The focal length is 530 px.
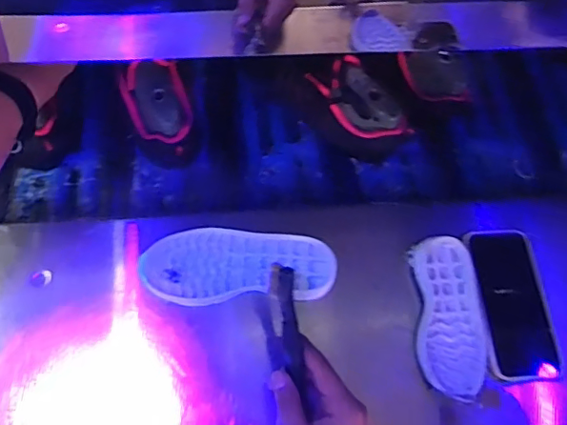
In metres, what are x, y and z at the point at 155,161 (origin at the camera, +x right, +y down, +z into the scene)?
(-0.165, -0.068, 0.669)

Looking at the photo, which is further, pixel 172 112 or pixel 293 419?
pixel 172 112

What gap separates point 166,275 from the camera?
1.885ft

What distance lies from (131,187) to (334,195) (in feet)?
0.844

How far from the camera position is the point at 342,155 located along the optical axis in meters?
0.701

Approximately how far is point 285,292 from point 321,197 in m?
0.219

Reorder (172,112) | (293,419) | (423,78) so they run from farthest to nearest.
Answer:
(423,78), (172,112), (293,419)

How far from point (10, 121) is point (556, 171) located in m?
0.718

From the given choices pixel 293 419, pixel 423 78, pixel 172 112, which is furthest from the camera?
pixel 423 78

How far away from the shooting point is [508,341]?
126.9cm

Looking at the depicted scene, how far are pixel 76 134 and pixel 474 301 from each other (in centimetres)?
50.8

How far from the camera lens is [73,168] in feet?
2.115

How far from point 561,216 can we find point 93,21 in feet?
3.436

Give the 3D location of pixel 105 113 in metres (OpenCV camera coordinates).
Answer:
(-0.233, -0.130, 0.665)

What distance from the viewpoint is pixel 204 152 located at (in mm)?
689

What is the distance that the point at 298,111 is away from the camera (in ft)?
2.310

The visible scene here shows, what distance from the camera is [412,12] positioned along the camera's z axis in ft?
2.410

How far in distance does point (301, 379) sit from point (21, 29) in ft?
1.735

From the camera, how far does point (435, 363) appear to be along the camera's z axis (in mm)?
599

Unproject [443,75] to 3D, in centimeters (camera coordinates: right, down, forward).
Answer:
(19.7, -17.5, 66.7)

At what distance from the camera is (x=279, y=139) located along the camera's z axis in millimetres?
708
